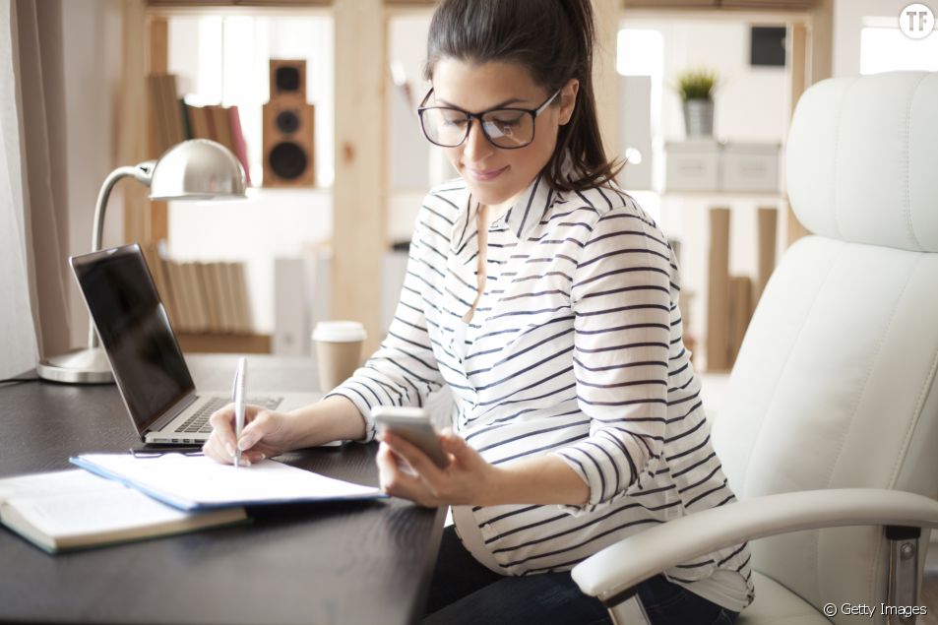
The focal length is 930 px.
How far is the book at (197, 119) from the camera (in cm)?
281.8
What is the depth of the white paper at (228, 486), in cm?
92.8
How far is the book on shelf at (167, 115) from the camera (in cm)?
279.9
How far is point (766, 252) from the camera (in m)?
2.930
